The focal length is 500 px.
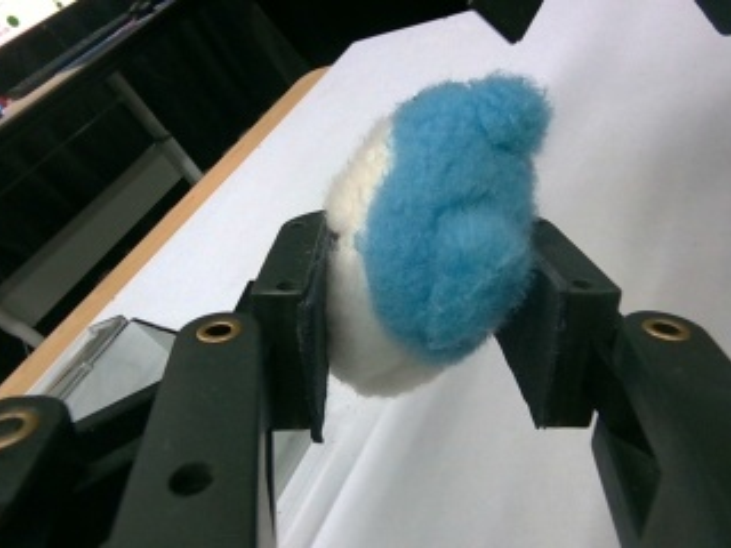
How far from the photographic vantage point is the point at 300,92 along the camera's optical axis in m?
0.612

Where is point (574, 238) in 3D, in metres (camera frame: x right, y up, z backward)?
(0.097, 0.016, -0.227)

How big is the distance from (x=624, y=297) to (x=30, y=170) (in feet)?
6.826

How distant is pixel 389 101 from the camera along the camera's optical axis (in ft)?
1.404

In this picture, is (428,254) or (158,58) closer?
(428,254)

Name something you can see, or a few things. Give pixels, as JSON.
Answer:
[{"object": "fuzzy toy", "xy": [442, 261]}]

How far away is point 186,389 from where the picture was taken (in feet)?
0.207

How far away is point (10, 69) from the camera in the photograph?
1.441 m

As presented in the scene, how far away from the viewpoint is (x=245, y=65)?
245.7 cm

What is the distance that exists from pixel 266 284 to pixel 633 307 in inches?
6.37

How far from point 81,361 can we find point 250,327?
0.740 ft

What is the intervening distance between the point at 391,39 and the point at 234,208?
0.889 ft

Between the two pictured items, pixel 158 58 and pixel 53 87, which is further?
pixel 158 58

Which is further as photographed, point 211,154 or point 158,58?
point 211,154

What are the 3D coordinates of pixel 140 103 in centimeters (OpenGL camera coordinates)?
(-75.2, 57.0, -166.9)

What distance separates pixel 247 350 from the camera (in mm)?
71

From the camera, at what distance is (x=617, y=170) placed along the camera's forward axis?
0.803 ft

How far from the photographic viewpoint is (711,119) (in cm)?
23.8
